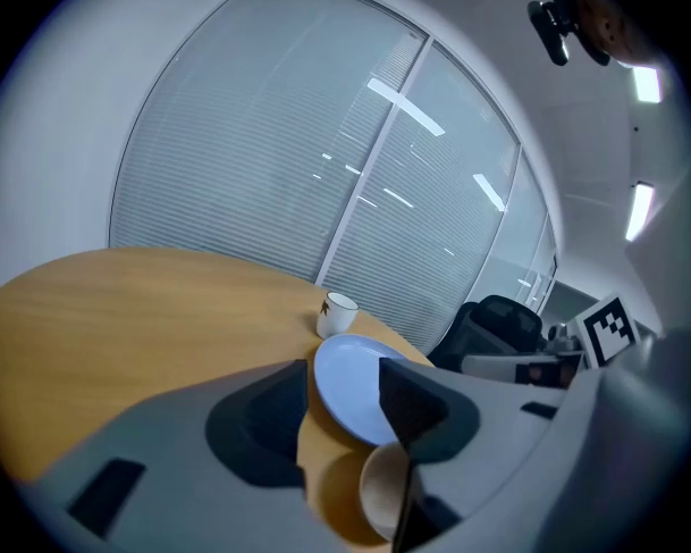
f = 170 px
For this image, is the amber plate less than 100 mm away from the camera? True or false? Not in view.
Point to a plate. (359, 410)
